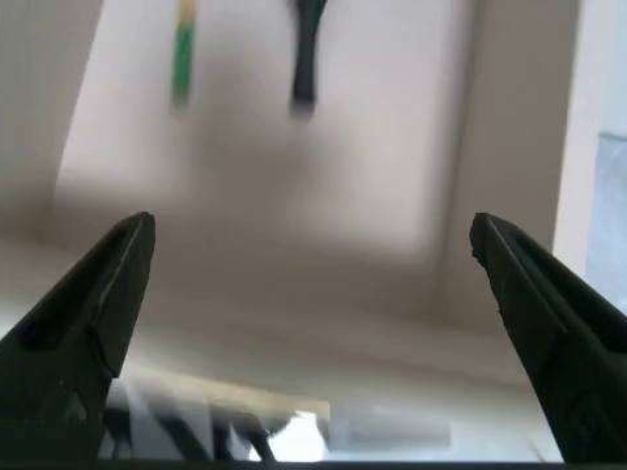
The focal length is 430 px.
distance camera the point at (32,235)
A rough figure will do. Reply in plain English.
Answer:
Close to 320 mm.
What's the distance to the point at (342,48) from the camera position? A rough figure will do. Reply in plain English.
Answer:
Estimated at 394 mm.
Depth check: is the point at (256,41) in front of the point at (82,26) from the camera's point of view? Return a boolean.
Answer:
false
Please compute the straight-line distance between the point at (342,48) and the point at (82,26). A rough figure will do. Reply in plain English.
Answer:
Estimated: 224 mm.
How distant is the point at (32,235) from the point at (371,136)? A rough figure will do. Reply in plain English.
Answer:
Best guess: 296 mm.
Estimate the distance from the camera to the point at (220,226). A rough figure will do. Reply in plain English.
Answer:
It's 363 mm away.
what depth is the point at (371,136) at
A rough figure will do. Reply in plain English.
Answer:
That's 388 mm.
